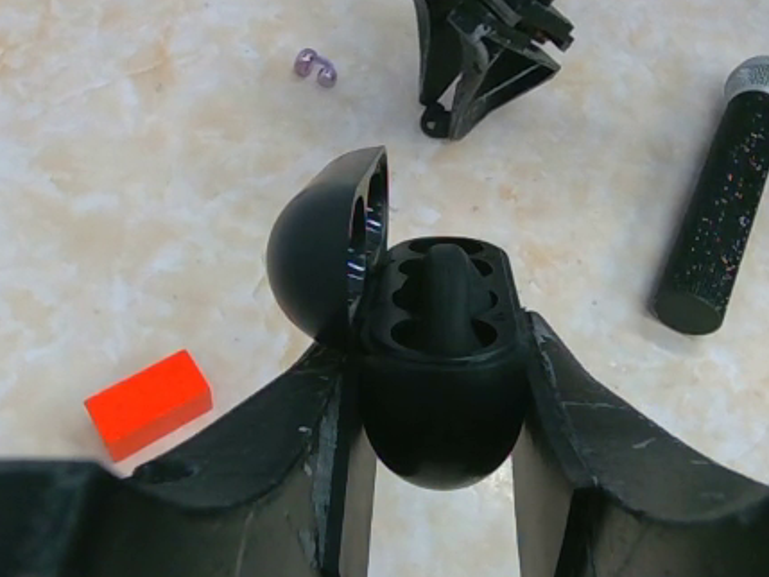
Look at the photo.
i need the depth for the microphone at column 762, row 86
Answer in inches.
20.6 in
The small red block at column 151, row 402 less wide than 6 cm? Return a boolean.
True
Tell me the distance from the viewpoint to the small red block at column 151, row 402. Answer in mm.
349 mm
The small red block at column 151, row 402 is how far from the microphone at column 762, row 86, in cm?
42.8 cm
